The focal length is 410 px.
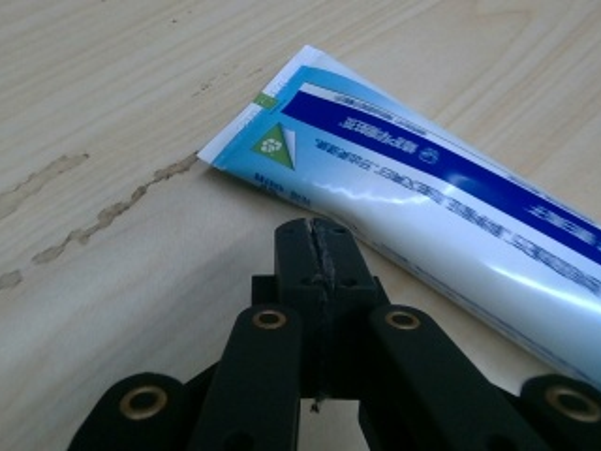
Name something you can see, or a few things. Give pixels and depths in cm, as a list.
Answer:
- toothpaste tube (440,202): 12.1 cm

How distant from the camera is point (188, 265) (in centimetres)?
12.2

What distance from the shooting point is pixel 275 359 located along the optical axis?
6.1 cm

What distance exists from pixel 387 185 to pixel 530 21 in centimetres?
11.1

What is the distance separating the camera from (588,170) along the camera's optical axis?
5.89 inches

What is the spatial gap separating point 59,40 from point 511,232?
0.169 meters

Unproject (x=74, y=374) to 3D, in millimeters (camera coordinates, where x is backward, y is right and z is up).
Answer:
(-108, -63, -41)

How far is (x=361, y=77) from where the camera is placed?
0.147 metres

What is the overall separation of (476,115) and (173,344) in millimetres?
131

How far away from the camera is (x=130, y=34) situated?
151 millimetres

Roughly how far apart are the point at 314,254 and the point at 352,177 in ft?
0.139

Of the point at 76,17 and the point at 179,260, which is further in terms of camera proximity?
the point at 76,17

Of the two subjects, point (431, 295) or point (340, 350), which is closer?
point (340, 350)

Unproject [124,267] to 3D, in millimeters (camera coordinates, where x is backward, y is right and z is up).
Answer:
(-120, -53, -13)

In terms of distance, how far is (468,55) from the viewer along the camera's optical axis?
163 mm

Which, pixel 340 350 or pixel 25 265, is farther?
pixel 25 265

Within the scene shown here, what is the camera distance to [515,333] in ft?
0.393

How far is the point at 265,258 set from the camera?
0.126m
